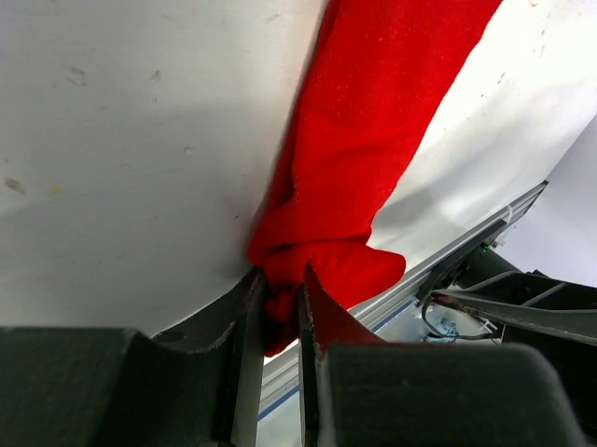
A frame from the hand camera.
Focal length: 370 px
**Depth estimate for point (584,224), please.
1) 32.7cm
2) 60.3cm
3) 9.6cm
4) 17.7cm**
2) 60.3cm

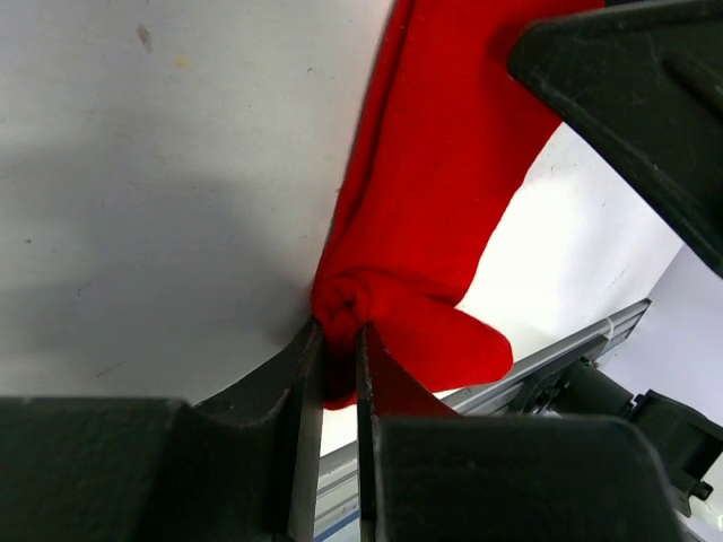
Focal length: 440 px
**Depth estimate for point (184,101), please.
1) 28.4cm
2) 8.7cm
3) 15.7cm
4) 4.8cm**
2) 8.7cm

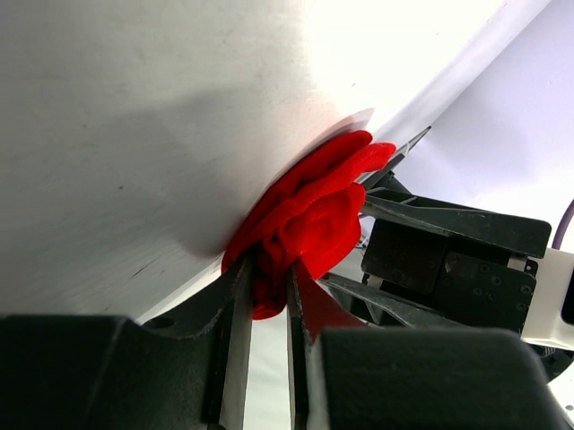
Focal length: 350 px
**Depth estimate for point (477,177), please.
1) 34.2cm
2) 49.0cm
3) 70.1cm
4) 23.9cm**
3) 70.1cm

